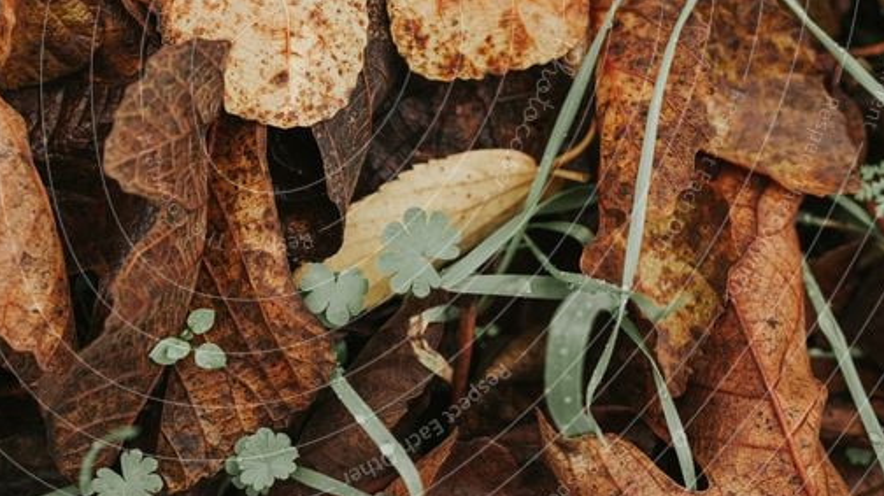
Does a 50 millimeters opening suffice to grasp the small green clover leaf seen at (418, 251) across its width? Format: JSON
Answer:
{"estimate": true}
What depth does the camera see the small green clover leaf seen at (418, 251) at? [millimetres] Format: JSON
Answer:
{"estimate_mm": 348}
